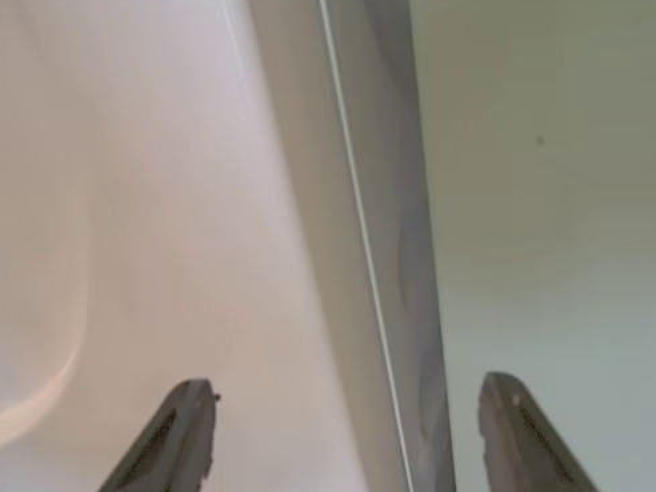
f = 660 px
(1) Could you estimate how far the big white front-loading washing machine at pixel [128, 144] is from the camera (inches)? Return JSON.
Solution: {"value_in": 8.1}
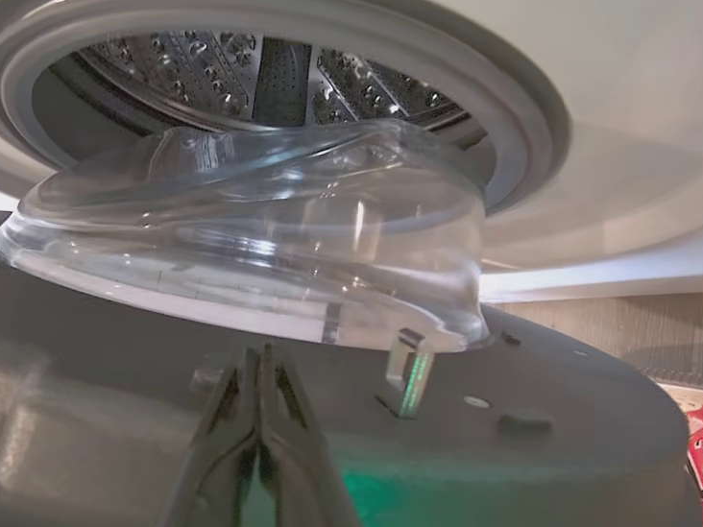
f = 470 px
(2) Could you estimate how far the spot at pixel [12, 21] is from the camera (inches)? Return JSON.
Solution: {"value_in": 6.1}
